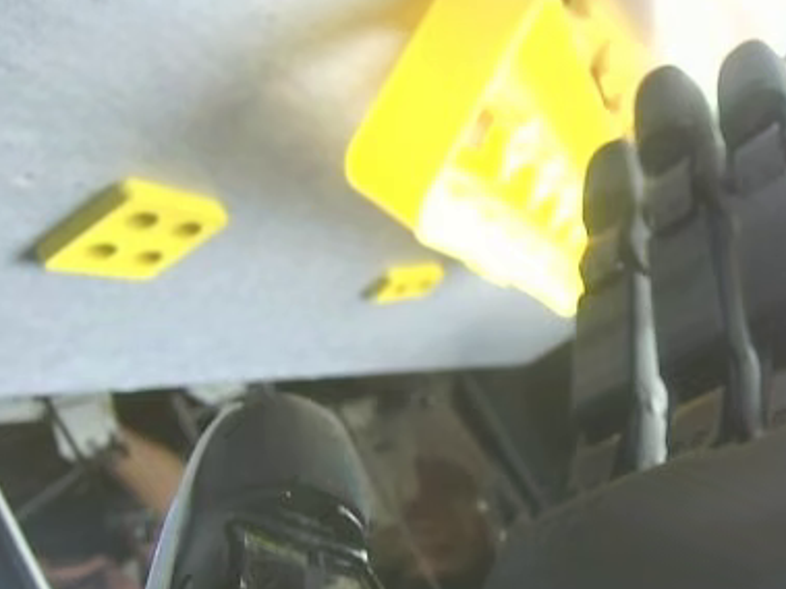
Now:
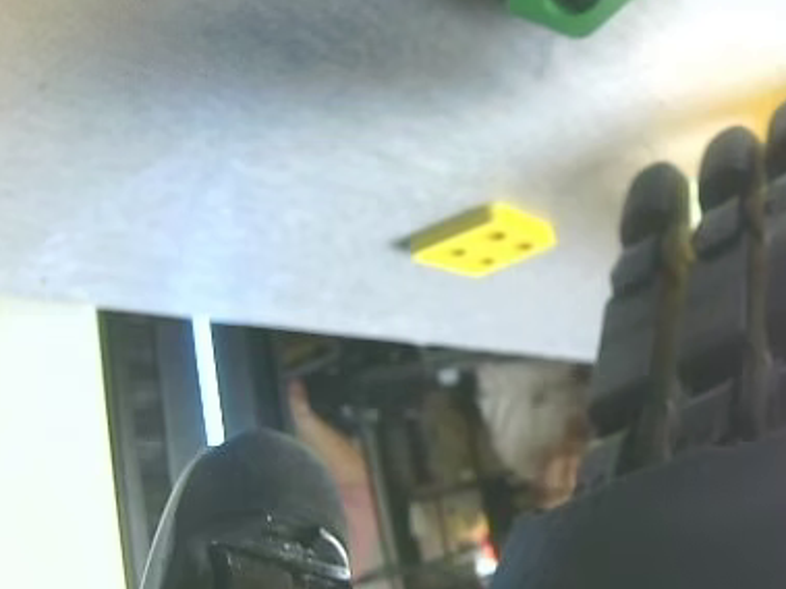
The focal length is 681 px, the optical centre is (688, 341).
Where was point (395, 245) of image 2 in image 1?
[19, 258]
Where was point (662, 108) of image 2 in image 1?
[277, 24]
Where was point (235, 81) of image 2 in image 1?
out of view
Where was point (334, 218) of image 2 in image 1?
out of view
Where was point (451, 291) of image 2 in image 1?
[131, 310]
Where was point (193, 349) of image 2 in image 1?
out of view
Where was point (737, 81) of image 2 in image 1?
out of view
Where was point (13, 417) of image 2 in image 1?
out of view
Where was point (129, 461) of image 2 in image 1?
out of view
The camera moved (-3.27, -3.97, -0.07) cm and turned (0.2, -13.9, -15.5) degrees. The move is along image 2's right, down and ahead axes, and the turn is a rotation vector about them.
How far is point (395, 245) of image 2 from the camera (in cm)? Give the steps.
Same point in image 1: (19, 258)
Lens distortion: too large to triangulate
Depth by eye ~ 26.7 cm
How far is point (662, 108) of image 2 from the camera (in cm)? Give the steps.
Same point in image 1: (277, 24)
Lens distortion: small
Without the rotation = (277, 24) rotated by (-0.2, 13.9, 15.5) degrees = (562, -13)
Disparity in y = -13 - 108 = -121 px
Pixels from centre = -13 - 341 = -354 px
Depth = (focal length * move down - pixels from centre * move ahead) / disparity = (681 * (-3.97) - (-354) * (-0.07)) / (-121) = (-2703.57 - 24.78) / (-121) = -2728.35 / (-121) = 22.5 cm
